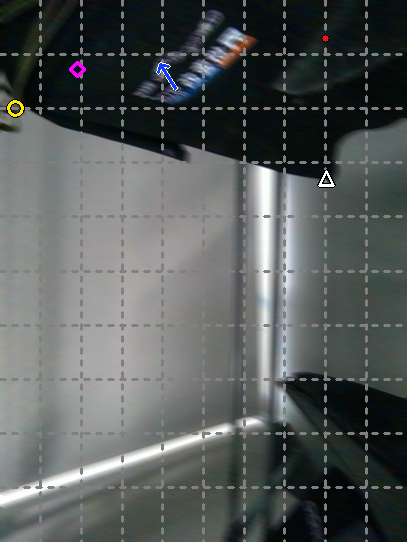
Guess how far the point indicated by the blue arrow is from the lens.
~51.8 cm.
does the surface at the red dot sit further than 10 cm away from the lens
No.
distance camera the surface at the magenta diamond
~50.6 cm.
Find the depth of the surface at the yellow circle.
~52.1 cm.
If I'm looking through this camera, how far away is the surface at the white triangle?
~92.9 cm.
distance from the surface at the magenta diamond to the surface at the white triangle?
~67.6 cm.
